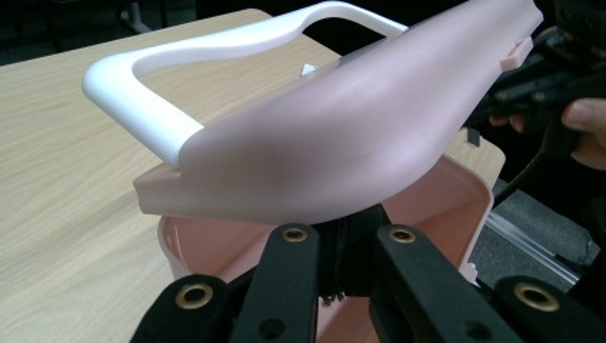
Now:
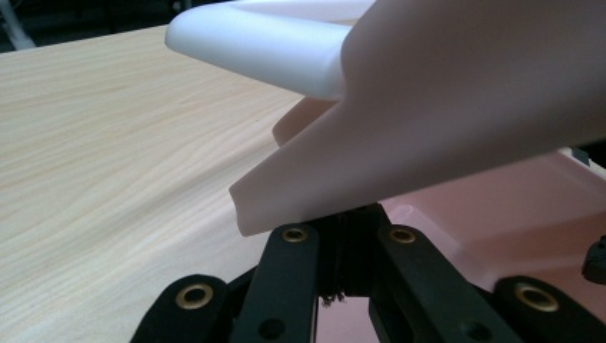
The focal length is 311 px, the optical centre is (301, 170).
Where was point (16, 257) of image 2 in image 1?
out of view
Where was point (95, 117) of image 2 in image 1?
[40, 132]
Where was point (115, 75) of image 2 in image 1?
[57, 92]
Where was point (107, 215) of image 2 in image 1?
[58, 213]
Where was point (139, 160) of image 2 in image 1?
[84, 166]
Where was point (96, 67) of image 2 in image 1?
[38, 87]
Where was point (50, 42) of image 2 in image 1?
out of view
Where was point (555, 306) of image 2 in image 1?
on the gripper
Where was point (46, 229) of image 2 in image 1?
out of view
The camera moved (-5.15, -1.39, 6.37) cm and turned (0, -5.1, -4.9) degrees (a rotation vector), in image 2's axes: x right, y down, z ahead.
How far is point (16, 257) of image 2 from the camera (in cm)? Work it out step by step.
Match in image 1: out of view, so can't triangulate
Estimated depth ≈ 21.6 cm
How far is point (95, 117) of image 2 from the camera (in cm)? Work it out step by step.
Match in image 1: (40, 132)
Lens distortion: small
Corrected for the turn = (40, 132) rotated by (0, 5.1, 4.9) degrees = (88, 115)
Shift in x = 88 − 95 = -7 px, too small to triangulate
Estimated depth ≈ 31.2 cm
